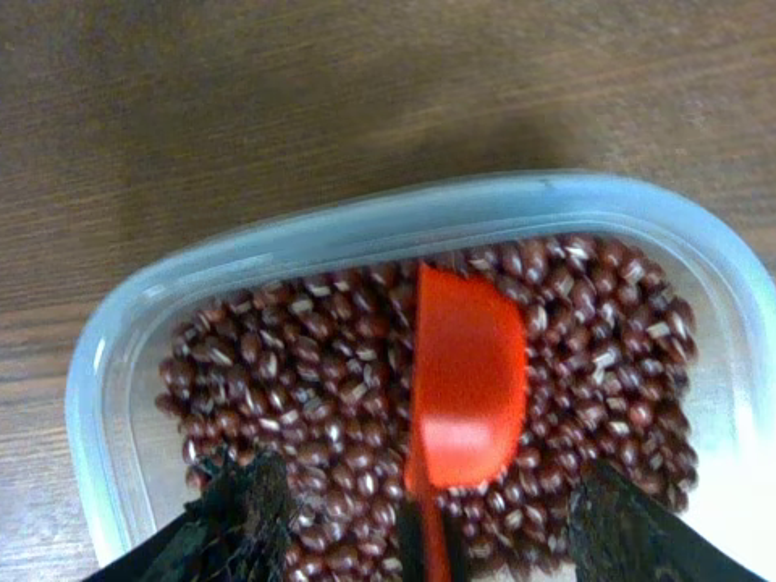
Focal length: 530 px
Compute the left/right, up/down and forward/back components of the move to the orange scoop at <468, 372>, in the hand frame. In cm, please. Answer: right by 0.7 / up by 0.1 / forward by 3.5
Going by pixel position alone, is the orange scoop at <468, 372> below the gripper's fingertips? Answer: no
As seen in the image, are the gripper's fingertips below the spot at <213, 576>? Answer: no
